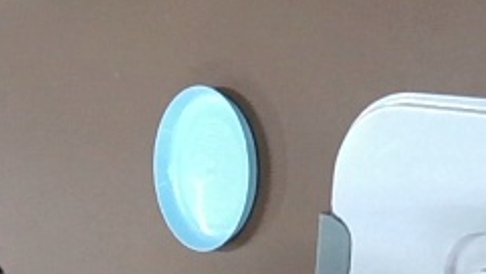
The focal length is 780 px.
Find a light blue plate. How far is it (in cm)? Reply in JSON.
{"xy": [206, 150], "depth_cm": 85.3}
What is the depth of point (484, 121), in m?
0.44
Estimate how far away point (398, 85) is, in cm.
67.8
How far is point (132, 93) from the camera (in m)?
0.99
